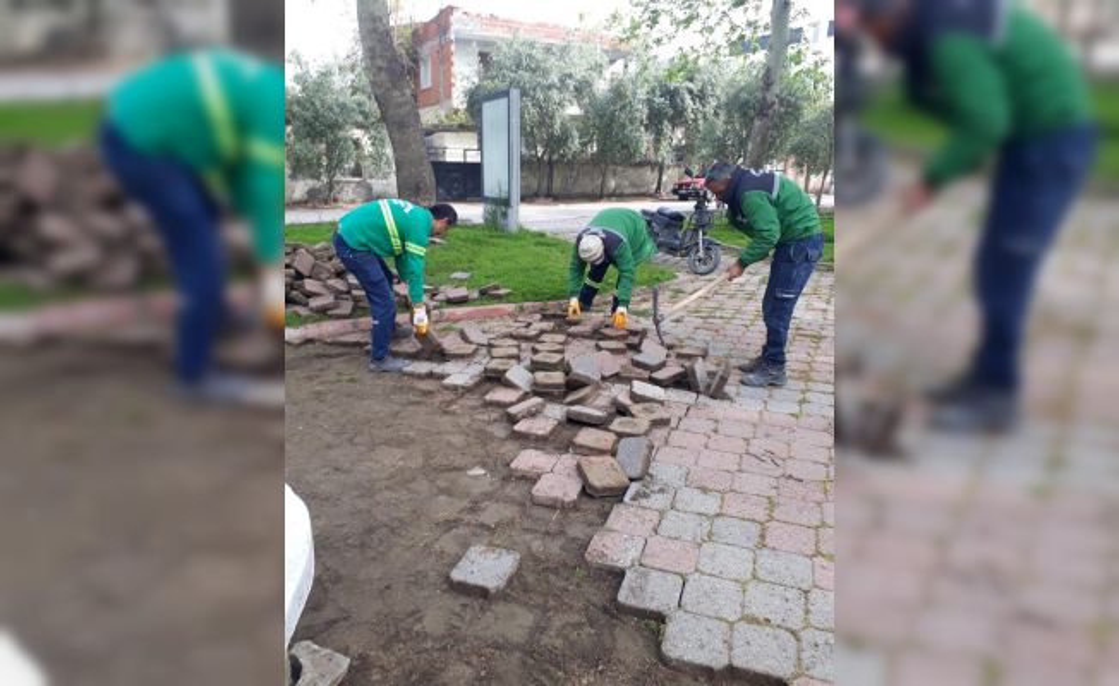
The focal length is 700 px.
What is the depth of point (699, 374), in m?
5.461
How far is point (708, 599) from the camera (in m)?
2.795
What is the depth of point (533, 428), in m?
4.602
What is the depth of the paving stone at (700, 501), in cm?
359.2
